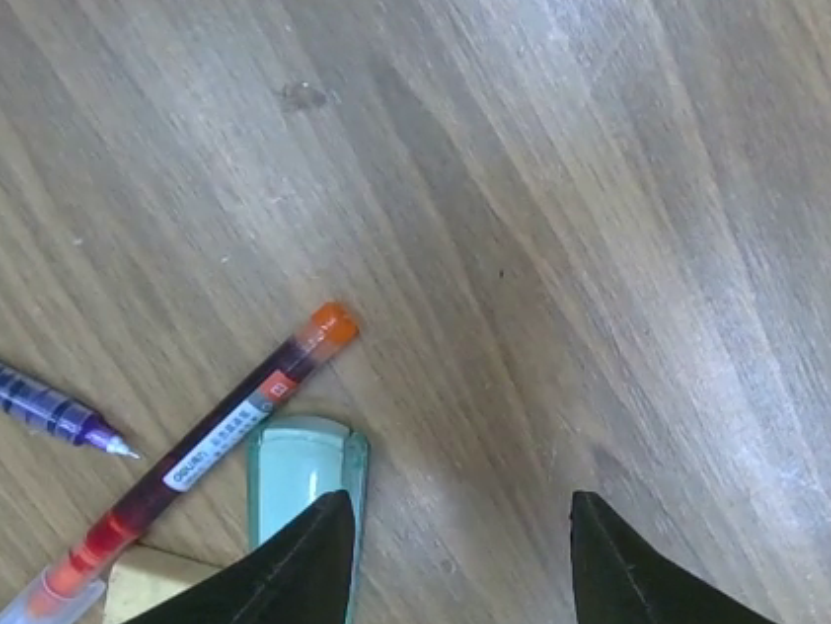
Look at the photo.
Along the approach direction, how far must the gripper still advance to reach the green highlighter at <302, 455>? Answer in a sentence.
That'd be 0.9 inches.
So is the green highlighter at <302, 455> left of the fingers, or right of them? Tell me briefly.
left
